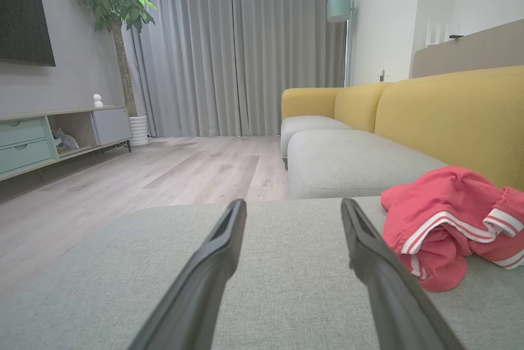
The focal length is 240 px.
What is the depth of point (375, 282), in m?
0.074
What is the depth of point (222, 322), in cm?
22.0
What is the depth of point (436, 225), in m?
0.236
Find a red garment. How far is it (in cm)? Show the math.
Position in the image: (456, 217)
Endpoints: (451, 166), (480, 255)
Apparent size = √((480 − 451)² + (255 − 166)²) = 94 px
True size ≈ 10.6 cm
Distance = focal length × true size / apparent size = 240 × 10.6 / 94 = 27.1 cm
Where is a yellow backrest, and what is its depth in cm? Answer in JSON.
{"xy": [511, 122], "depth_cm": 65.7}
